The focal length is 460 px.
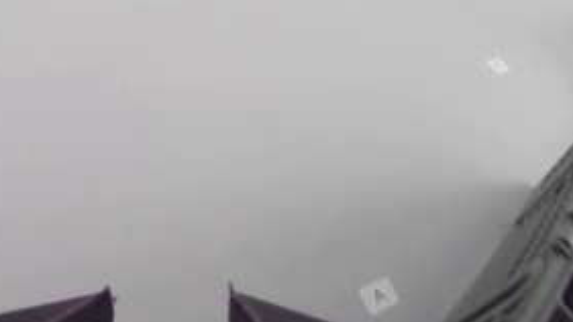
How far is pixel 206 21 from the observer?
32.3cm

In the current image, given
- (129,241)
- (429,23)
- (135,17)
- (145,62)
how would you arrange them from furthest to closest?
(429,23), (135,17), (145,62), (129,241)

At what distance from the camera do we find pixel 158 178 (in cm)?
24.0

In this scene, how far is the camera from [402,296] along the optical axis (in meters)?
0.222

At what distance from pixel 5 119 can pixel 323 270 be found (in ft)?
0.683

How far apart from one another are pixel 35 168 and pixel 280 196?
137mm

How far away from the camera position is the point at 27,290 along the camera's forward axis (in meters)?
0.190

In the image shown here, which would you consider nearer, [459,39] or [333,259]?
[333,259]

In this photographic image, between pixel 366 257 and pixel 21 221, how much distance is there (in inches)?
7.11

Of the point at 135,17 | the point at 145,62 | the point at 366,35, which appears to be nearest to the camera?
the point at 145,62

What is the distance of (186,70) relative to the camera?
0.290 meters

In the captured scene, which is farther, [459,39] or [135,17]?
[459,39]

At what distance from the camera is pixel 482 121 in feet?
1.009

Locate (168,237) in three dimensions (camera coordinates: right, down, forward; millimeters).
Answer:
(-58, 38, 221)

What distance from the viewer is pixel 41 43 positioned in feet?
0.950

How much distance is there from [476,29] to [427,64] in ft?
0.294

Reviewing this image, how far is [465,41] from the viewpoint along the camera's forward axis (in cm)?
36.3

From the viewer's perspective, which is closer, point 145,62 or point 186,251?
point 186,251

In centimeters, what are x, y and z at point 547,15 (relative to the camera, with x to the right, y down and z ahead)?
(29.2, -15.7, 43.1)

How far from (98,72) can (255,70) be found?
103 mm

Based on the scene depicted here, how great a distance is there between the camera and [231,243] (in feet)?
0.738

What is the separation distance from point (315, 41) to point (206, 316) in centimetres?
20.9

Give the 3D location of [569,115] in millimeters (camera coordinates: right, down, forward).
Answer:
(241, -40, 335)
